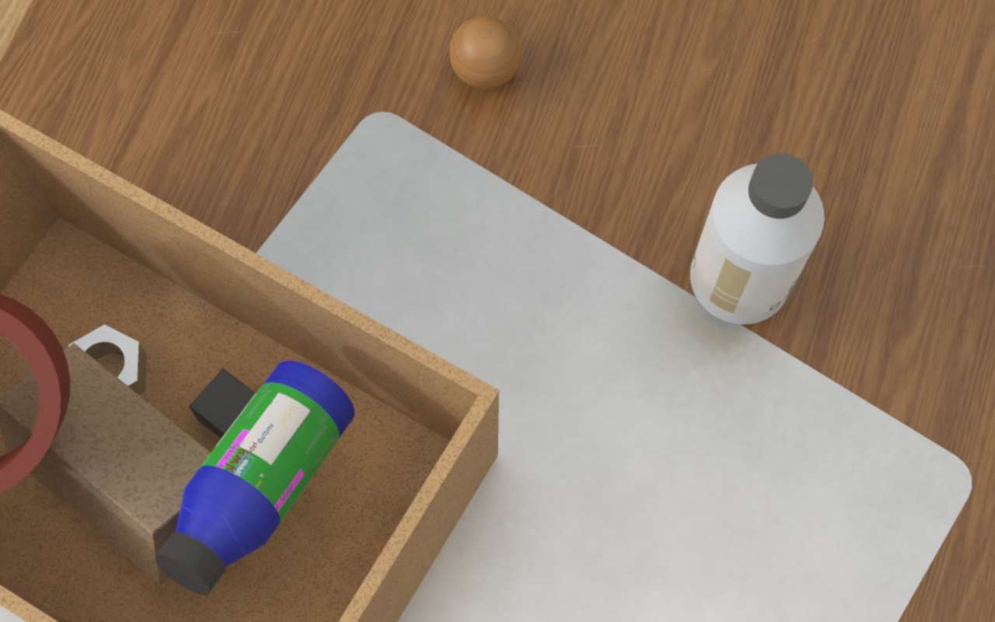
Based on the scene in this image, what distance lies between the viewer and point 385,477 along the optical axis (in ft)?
2.562

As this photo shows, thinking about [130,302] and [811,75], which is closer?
[130,302]

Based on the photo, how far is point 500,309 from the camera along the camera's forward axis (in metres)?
0.819

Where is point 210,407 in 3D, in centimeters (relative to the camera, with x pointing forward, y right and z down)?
(76.6, -15.4, 5.2)

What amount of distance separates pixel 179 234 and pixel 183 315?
106 mm

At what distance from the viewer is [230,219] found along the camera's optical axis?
0.838 meters

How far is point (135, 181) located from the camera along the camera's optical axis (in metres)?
0.847

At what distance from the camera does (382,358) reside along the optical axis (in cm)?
71.4

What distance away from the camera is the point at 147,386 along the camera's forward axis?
0.798m

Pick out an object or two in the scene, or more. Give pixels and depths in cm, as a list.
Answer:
- box (109, 458): 70.5 cm
- block (221, 403): 76.6 cm

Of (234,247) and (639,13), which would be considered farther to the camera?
(639,13)

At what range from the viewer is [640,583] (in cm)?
76.4

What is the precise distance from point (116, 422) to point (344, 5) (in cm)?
31.4

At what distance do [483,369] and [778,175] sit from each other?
20.3 centimetres

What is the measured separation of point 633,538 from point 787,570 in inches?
3.31

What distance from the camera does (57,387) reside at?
2.163ft

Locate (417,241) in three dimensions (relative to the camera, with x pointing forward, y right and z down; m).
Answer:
(0.834, -0.047, -0.041)

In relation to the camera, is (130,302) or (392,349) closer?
(392,349)
